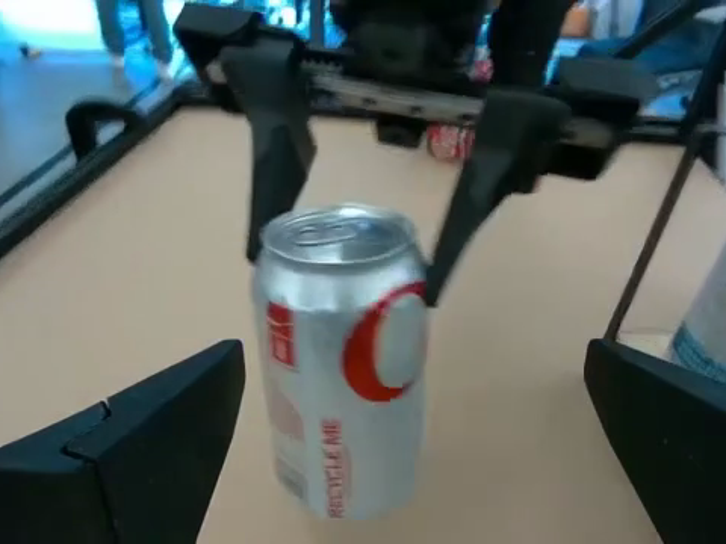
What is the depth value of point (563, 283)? Point (563, 283) appears at a camera distance of 44.2 centimeters.
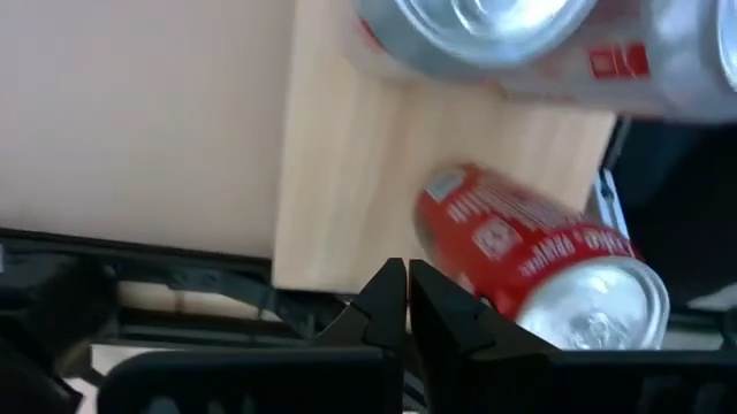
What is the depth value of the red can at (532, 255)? The red can at (532, 255) appears at a camera distance of 14.4 centimeters.
